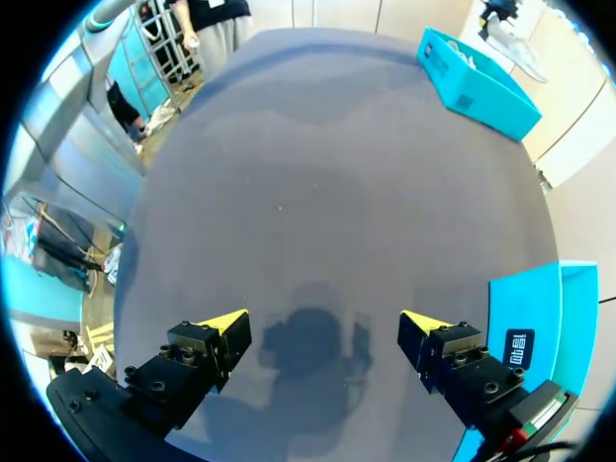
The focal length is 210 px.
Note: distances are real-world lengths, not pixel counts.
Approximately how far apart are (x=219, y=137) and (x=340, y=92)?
26.5cm

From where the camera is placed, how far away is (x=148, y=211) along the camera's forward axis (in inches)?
11.73

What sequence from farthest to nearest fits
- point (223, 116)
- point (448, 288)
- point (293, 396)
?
point (223, 116) > point (448, 288) > point (293, 396)

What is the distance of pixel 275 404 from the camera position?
0.643 ft

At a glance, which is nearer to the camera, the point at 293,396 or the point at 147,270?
the point at 293,396

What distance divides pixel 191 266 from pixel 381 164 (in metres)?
0.323

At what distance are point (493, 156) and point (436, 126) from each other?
165 mm

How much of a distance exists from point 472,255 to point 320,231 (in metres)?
0.237

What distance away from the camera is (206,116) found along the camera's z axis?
36.9 cm

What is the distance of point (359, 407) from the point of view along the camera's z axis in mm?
189

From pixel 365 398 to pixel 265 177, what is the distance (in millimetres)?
338

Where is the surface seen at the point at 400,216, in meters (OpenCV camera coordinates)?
(0.130, -0.022, 0.271)

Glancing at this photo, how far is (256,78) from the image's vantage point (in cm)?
41.0

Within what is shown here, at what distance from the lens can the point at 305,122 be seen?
1.112ft

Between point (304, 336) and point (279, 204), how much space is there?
17.7cm

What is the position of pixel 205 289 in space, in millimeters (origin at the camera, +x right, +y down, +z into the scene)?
(-141, 77, 251)

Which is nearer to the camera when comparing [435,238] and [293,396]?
[293,396]

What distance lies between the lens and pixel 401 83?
0.390m

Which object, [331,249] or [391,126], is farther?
[391,126]

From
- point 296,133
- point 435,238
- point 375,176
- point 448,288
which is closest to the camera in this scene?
point 448,288

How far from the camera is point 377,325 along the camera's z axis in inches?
8.87

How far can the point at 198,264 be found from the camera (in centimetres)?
26.2

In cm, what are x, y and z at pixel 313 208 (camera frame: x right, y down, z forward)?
(0.8, -3.1, 28.1)
